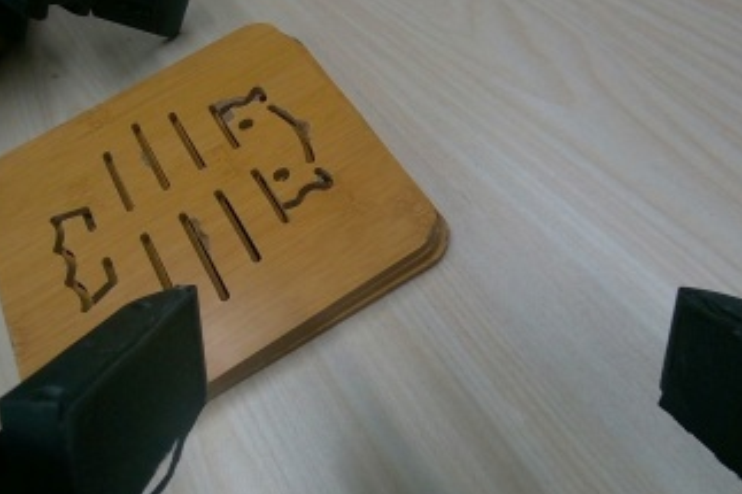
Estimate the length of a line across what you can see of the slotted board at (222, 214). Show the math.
Physical size ~ 14.1 cm
Edge pixels: (9, 328), (372, 134)
Size in pixels = sqrt((372 - 9)**2 + (328 - 134)**2) = 412 px
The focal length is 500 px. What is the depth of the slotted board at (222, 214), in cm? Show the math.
Depth = focal length * physical size / size in pixels = 500 * 14.1 / 412 = 17.1 cm
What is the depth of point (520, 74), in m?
0.20
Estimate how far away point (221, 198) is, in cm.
18.4
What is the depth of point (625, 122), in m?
0.19
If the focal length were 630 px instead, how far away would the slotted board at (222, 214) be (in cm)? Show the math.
Depth = focal length * physical size / size in pixels = 630 * 14.1 / 412 = 21.6 cm
